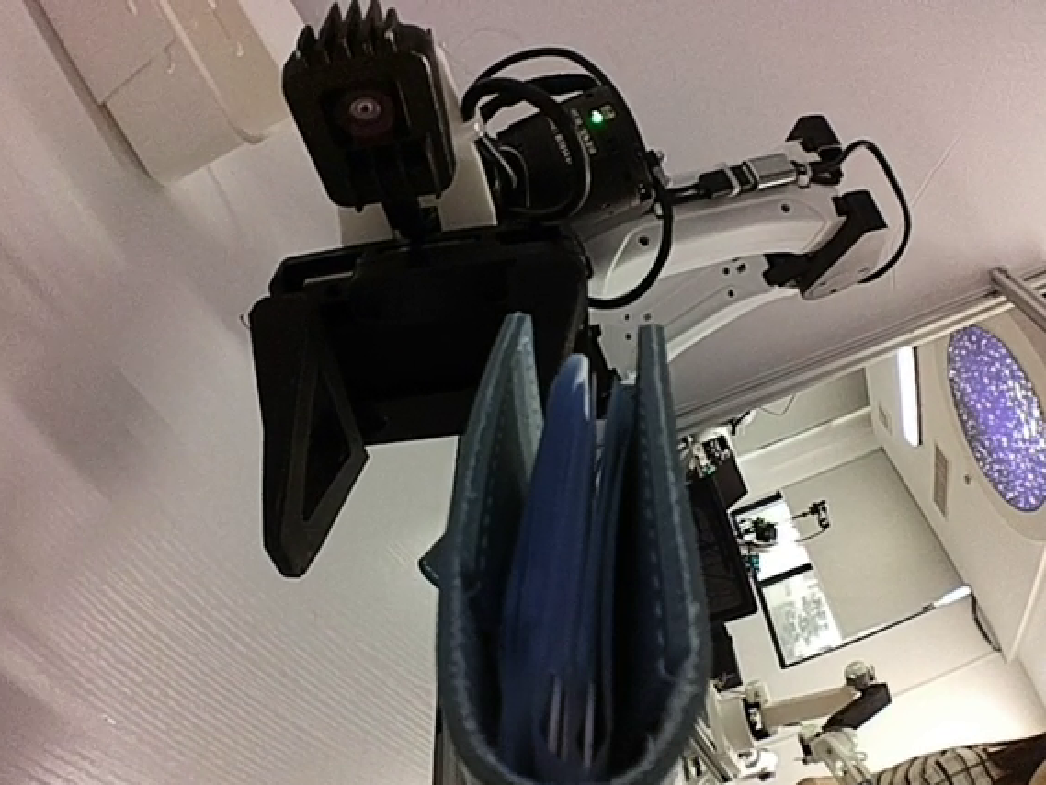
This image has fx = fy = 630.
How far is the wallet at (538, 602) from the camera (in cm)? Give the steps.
True span ~ 2.5 cm
Edges: (437, 616), (701, 580)
Apparent span = sqrt((701 - 437)**2 + (616 - 580)**2) = 266 px
Distance from the camera = focal length * true span / apparent span = 630 * 2.5 / 266 = 5.9 cm
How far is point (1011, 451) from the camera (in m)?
2.888
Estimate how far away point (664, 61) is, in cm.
60.9
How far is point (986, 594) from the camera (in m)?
4.189
